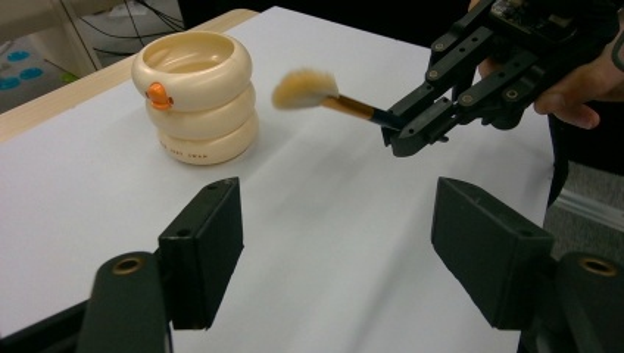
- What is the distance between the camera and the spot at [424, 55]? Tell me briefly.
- The spot at [424, 55] sits 460 millimeters from the camera.
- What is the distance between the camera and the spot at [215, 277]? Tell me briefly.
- The spot at [215, 277] sits 77 millimeters from the camera.
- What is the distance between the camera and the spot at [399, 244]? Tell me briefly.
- The spot at [399, 244] sits 259 millimeters from the camera.
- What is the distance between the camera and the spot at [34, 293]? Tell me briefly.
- The spot at [34, 293] sits 252 millimeters from the camera.
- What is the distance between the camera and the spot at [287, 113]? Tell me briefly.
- The spot at [287, 113] sits 387 millimeters from the camera.
